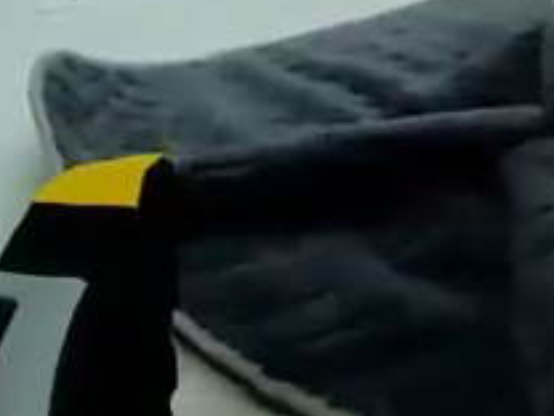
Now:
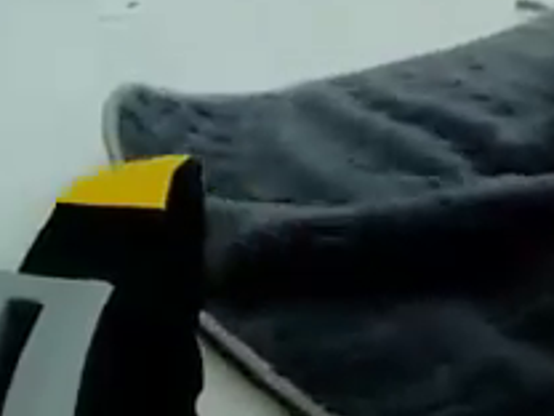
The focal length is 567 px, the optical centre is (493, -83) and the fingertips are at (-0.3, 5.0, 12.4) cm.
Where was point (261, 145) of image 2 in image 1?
[182, 107]
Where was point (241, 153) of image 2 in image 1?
[162, 115]
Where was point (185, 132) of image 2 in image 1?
[109, 97]
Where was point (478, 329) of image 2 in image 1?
[366, 262]
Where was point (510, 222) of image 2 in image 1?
[397, 157]
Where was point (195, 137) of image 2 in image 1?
[119, 102]
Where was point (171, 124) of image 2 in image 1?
[97, 89]
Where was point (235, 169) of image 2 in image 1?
[155, 128]
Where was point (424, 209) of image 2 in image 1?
[310, 144]
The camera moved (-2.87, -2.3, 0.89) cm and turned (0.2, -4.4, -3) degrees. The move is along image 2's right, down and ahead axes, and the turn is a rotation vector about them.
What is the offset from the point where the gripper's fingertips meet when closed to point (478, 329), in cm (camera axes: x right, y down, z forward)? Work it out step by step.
In image 1: (366, 262)
Lens distortion: too large to triangulate
Estimated depth ≈ 14.3 cm
Right of the camera ≈ -0.5 cm
Down from the camera ≈ 12.9 cm
From the fingertips = (right, down, depth) - fingertips = (-0.5, 12.9, 14.3) - (-0.3, 5.0, 12.4) = (-0.2, 7.9, 1.9) cm
Would the fingertips close on that exact spot? no
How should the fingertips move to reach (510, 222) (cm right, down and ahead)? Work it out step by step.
In image 1: (397, 157)
Lens distortion: too large to triangulate
Estimated depth ≈ 17.8 cm
Right of the camera ≈ 0.6 cm
Down from the camera ≈ 10.7 cm
From the fingertips = (right, down, depth) - fingertips = (0.6, 10.7, 17.8) - (-0.3, 5.0, 12.4) = (0.9, 5.7, 5.4) cm
Would the fingertips close on that exact spot? no
